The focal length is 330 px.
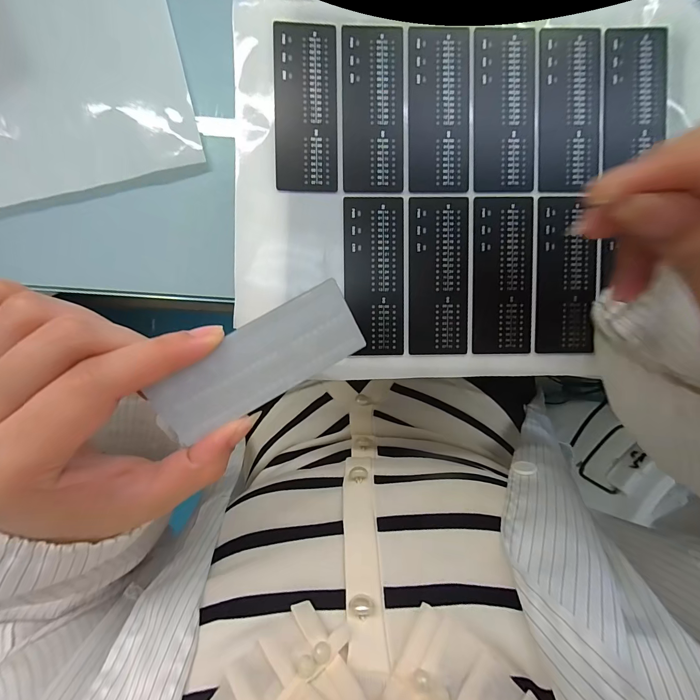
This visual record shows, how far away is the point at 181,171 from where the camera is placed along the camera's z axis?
24.6 centimetres

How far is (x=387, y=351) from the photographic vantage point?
0.20m

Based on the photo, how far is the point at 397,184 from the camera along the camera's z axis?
0.646 ft

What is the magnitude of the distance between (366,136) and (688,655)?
306 mm

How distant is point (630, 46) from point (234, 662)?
0.40 metres

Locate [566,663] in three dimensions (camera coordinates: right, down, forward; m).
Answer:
(0.089, 0.129, 0.138)

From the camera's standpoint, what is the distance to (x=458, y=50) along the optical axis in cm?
19.4

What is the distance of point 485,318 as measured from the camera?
20.3 cm

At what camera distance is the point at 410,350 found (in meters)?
0.20

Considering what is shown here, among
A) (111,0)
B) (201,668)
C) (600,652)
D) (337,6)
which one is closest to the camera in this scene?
(600,652)

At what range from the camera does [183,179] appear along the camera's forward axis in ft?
0.81

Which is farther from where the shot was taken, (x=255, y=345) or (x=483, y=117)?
(x=483, y=117)

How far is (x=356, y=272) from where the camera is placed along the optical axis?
7.83 inches

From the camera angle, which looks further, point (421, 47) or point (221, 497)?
point (221, 497)

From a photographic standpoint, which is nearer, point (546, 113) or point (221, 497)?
point (546, 113)

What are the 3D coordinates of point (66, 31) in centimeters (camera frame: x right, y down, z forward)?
(-20.3, -22.9, 23.5)

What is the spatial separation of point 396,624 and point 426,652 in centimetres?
1.9

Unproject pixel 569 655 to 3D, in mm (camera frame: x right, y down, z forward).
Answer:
(91, 126, 138)

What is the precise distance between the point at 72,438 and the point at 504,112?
26.7cm

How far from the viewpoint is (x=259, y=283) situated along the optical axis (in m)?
0.20

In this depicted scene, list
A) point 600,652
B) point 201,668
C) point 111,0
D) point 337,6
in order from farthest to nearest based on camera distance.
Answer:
point 111,0
point 337,6
point 201,668
point 600,652

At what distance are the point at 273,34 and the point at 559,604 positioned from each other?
1.069 feet

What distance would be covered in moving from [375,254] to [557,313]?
11.8 centimetres
